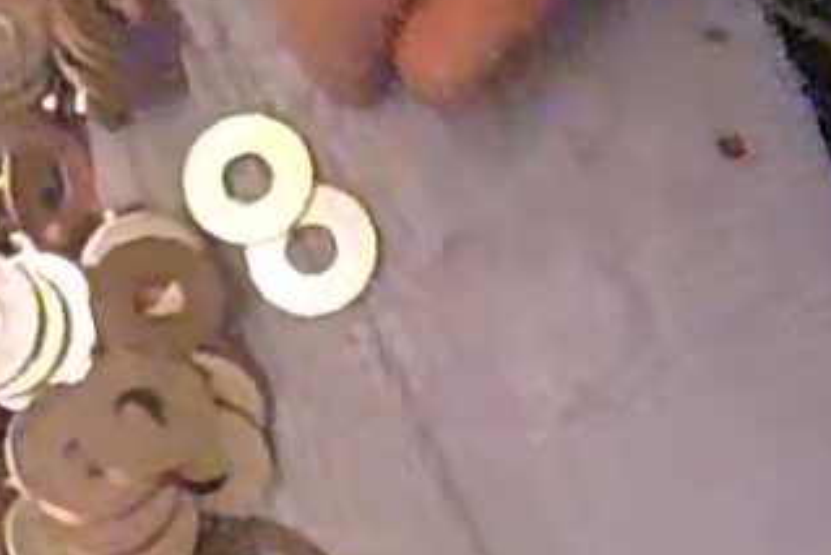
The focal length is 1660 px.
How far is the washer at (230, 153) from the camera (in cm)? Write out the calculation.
Opposite edges: (180, 179), (316, 179)
Physical size ~ 2.2 cm
Apparent size = 316 - 180 = 136 px
Distance = focal length * physical size / apparent size = 1660 * 2.2 / 136 = 26.9 cm
